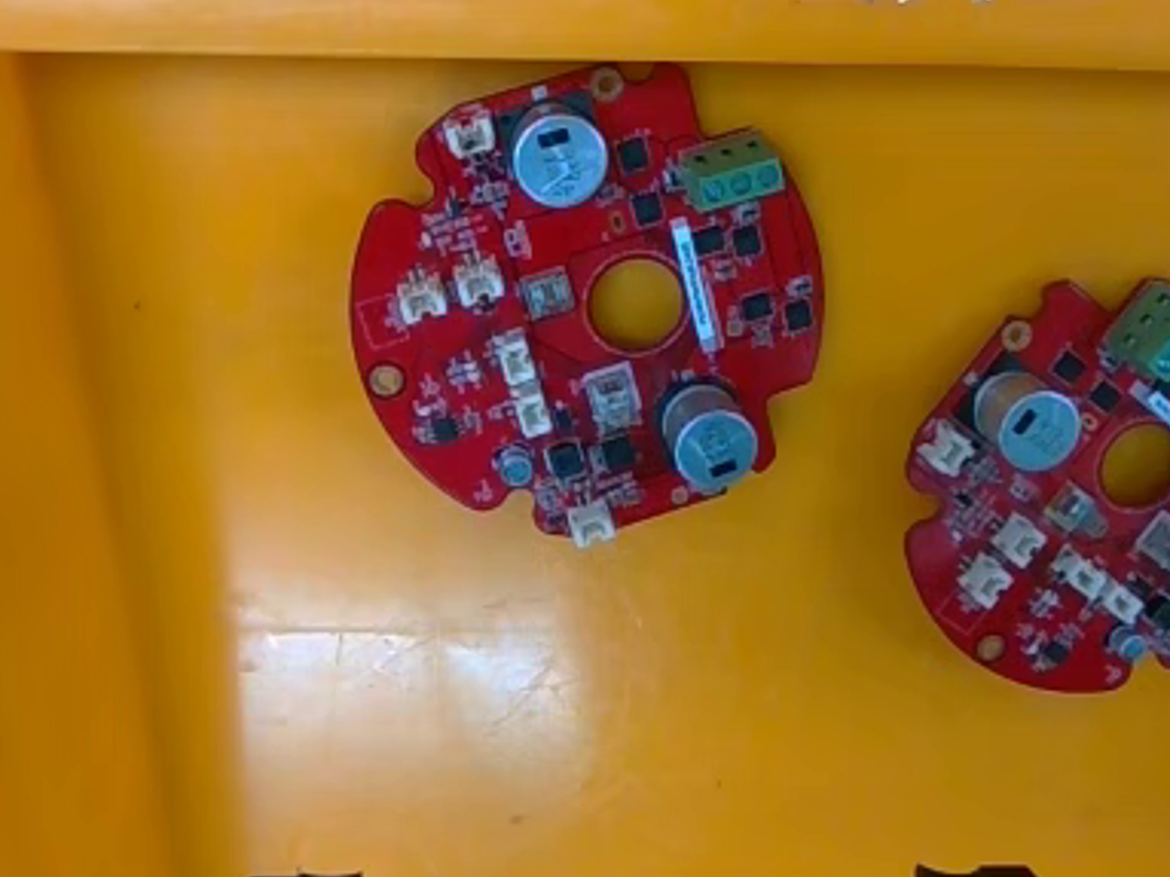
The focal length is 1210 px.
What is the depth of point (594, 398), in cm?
23.6
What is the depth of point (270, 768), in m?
0.283
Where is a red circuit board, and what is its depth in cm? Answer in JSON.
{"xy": [450, 395], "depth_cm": 23.0}
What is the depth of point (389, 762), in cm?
28.3
